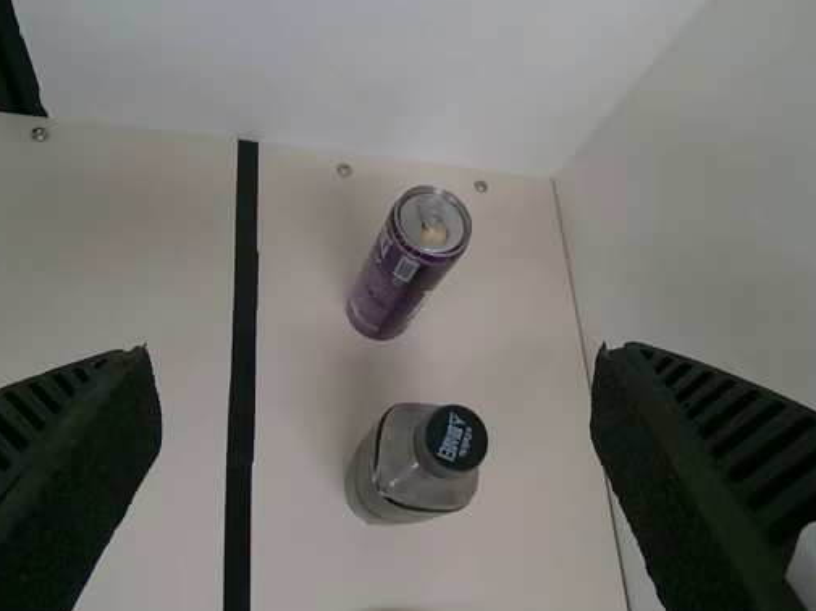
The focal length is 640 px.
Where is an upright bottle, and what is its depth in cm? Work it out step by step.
Location: (408, 477)
Endpoints: (416, 403), (416, 521)
Apparent size = 521 - 403 = 118 px
Actual size ≈ 7.5 cm
Distance = focal length * actual size / apparent size = 640 * 7.5 / 118 = 40.7 cm
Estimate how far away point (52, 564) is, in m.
0.07
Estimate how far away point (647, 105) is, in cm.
54.0
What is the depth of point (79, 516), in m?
0.08
